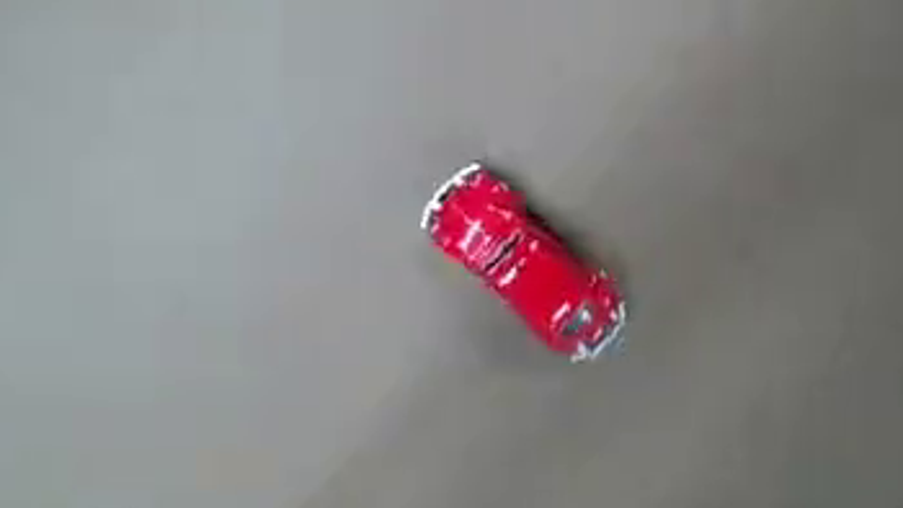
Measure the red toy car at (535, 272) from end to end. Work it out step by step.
True size ≈ 12.0 cm
Edge pixels: (441, 185), (612, 342)
Apparent size = sqrt((612 - 441)^2 + (342 - 185)^2) = 232 px
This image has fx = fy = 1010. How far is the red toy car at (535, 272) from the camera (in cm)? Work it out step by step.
Depth = focal length * true size / apparent size = 1010 * 12.0 / 232 = 52.2 cm
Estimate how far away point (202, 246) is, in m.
0.525
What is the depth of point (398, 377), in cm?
53.7
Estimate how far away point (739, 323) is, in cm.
53.0
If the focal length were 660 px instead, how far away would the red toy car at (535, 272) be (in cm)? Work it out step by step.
Depth = focal length * true size / apparent size = 660 * 12.0 / 232 = 34.1 cm
